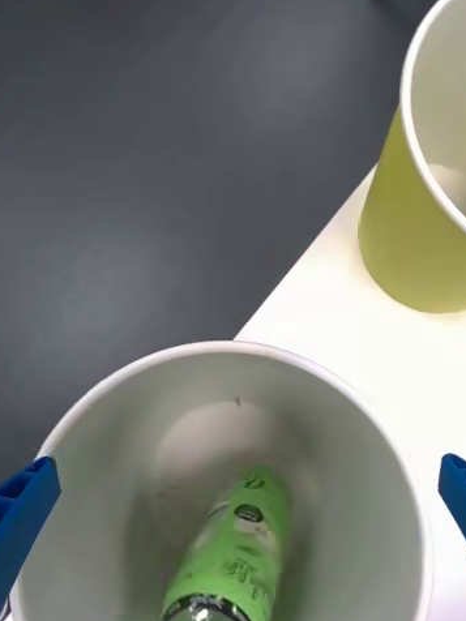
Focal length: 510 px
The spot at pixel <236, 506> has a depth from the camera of 0.35m.
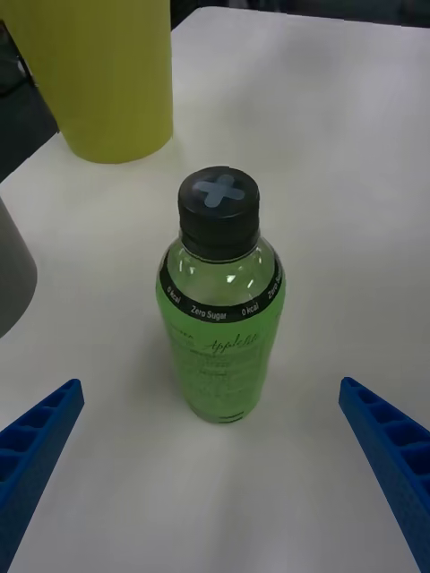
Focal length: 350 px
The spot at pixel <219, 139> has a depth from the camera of 0.51m.
